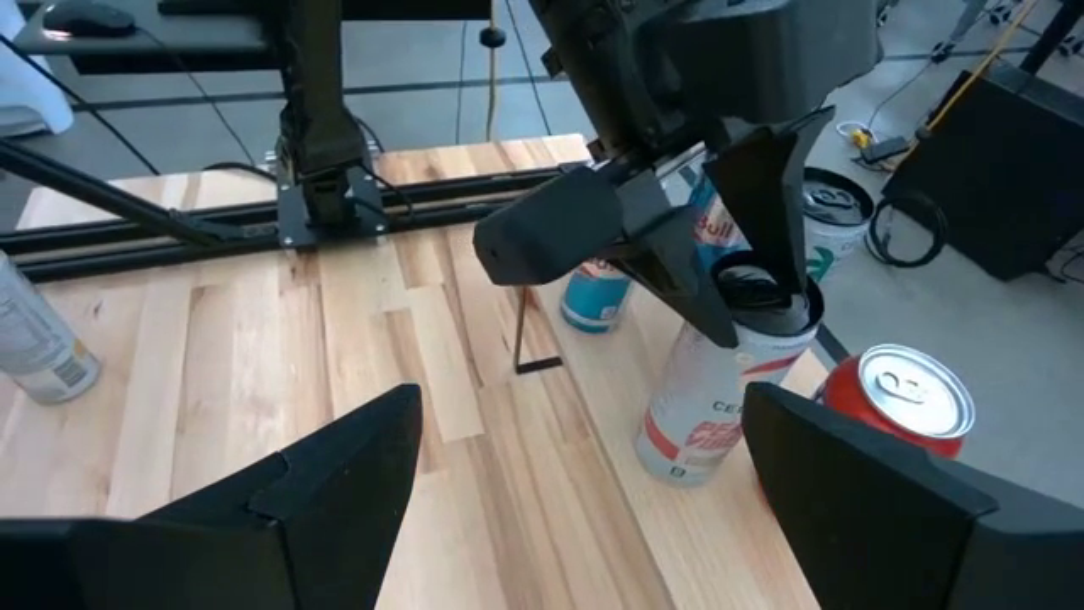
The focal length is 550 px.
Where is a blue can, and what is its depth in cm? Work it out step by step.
Location: (597, 290)
Opposite edges: (567, 286), (621, 306)
Size in the image = √((621 − 567)² + (306 − 286)²) = 58 px
True size ≈ 4.2 cm
Distance = focal length × true size / size in the image = 550 × 4.2 / 58 = 39.8 cm
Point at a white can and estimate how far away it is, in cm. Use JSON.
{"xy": [837, 205], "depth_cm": 30.8}
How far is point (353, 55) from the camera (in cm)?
279.3
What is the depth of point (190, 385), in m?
0.530
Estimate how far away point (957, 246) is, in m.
2.129
